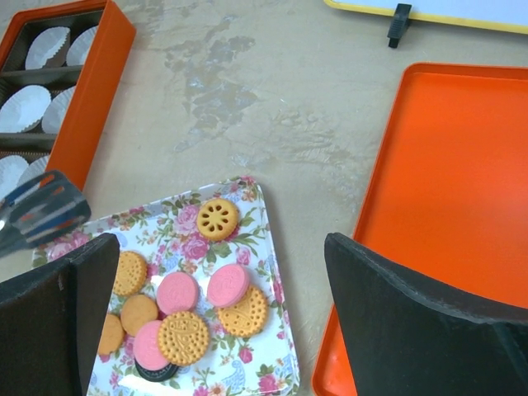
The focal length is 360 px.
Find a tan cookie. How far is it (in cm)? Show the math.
Location: (185, 337)
Edges: (183, 311), (183, 365)
Span in pixels = 365 − 311 = 54 px
Physical span ≈ 4.7 cm
Depth = focal length × physical span ÷ span in pixels = 360 × 4.7 ÷ 54 = 31.3 cm
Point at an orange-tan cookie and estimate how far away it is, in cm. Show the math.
Location: (242, 318)
Edges: (225, 330), (265, 300)
Span in pixels = √((265 − 225)² + (330 − 300)²) = 50 px
Physical span ≈ 4.6 cm
Depth = focal length × physical span ÷ span in pixels = 360 × 4.6 ÷ 50 = 33.1 cm
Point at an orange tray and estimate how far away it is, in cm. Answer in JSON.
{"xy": [469, 185], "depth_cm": 30.3}
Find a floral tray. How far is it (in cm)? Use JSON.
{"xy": [247, 366], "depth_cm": 31.9}
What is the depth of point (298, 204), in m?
0.353
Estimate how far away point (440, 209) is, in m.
0.305
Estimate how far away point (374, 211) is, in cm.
32.5
